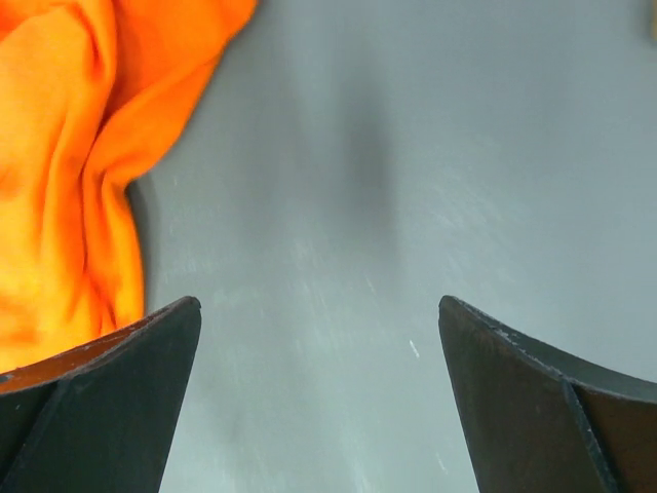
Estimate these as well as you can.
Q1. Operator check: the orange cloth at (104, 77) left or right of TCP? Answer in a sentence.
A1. To center on the orange cloth at (104, 77), the arm must translate left.

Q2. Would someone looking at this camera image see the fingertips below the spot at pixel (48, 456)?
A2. No.

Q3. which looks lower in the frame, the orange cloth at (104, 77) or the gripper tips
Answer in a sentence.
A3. In the frame, the gripper tips appear lower than the orange cloth at (104, 77).

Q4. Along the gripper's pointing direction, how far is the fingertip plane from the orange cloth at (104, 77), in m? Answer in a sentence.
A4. The axial distance from the jaws to the orange cloth at (104, 77) is 0.101 metres.

